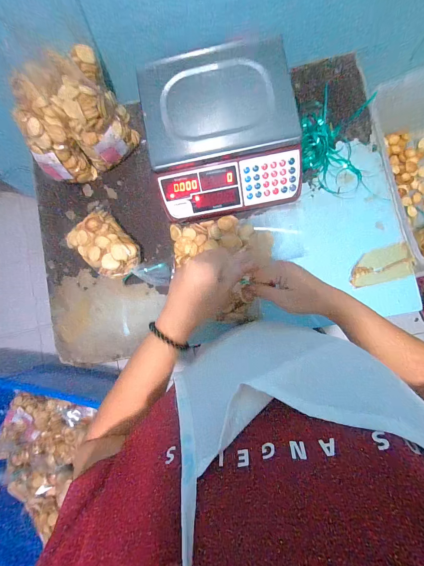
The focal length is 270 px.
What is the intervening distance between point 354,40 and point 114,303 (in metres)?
0.823

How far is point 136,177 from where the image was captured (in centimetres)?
63.8

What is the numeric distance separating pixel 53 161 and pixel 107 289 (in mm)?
289

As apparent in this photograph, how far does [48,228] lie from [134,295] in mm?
272

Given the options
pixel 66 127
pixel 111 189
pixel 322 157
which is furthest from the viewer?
pixel 111 189

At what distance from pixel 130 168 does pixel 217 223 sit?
259 mm

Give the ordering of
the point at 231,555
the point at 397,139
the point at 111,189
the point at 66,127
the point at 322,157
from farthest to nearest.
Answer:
the point at 397,139 → the point at 111,189 → the point at 322,157 → the point at 66,127 → the point at 231,555

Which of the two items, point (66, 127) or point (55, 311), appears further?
point (55, 311)

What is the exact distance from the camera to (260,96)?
52.9 cm

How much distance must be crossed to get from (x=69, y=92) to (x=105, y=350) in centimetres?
52.2

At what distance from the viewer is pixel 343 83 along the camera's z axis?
0.607 meters

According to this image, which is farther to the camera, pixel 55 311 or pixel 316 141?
pixel 55 311

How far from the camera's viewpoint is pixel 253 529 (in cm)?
18.8

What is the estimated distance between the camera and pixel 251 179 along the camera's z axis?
21.37 inches

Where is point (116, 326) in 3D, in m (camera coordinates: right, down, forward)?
(-0.222, 0.101, 0.615)

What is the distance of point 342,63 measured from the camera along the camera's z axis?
0.606 meters

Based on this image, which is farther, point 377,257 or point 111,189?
point 111,189

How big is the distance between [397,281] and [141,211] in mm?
594

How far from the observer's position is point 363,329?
342mm

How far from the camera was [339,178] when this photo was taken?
1.927 feet

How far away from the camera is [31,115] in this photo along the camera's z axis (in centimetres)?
49.3

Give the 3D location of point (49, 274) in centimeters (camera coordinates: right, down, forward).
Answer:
(-38.7, -2.1, 63.2)

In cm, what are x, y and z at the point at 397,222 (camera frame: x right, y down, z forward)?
(39.6, -12.9, 56.8)
